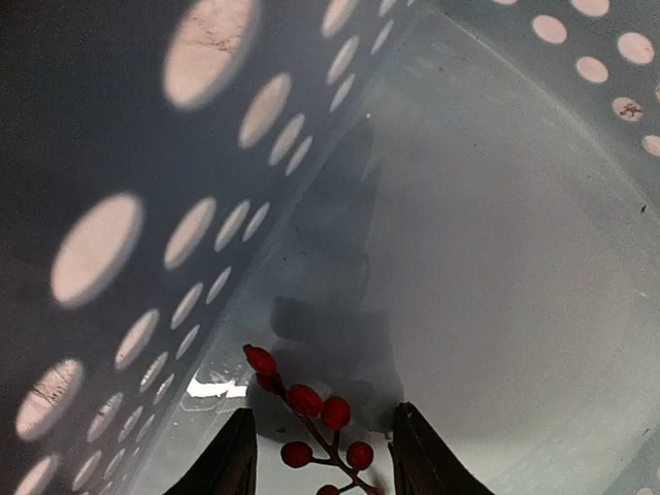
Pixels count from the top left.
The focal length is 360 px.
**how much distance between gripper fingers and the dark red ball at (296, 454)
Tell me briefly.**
Measured from the fingertips, the dark red ball at (296, 454) is 1.5 cm away.

